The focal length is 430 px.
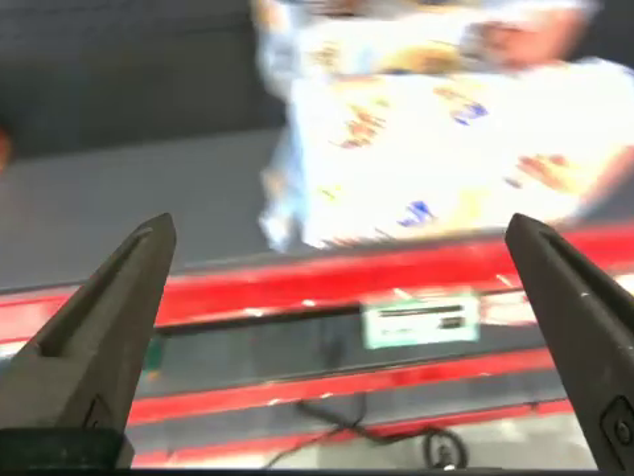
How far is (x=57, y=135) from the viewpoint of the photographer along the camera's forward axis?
15.10 inches

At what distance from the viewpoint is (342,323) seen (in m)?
0.696

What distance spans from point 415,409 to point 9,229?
0.876 m

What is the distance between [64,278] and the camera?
1.023 feet

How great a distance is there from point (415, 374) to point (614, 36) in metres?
0.492

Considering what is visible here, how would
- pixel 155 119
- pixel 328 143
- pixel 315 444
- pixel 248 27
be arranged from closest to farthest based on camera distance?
pixel 328 143, pixel 155 119, pixel 248 27, pixel 315 444

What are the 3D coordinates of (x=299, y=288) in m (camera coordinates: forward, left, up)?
(0.331, 0.013, -0.039)

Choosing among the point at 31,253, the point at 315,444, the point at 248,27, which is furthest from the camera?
the point at 315,444

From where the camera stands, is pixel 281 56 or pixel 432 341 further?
pixel 432 341

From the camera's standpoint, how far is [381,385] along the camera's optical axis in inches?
26.37

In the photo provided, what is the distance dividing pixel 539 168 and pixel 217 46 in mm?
330

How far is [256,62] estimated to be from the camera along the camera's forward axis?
431mm

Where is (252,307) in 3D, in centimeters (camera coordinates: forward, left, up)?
(33.8, 5.0, -5.4)

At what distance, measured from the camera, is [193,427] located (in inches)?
35.73

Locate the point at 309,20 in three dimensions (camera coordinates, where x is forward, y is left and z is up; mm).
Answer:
(307, 5, 153)

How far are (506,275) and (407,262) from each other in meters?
0.089

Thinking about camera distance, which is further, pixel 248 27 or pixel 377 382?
pixel 377 382

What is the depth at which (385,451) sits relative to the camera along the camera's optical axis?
96.8 cm

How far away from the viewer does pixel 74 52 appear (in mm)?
438

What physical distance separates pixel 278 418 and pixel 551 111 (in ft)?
2.792

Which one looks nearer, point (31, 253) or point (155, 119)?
point (31, 253)

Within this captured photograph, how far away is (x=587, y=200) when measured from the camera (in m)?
0.310

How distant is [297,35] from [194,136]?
0.429 feet
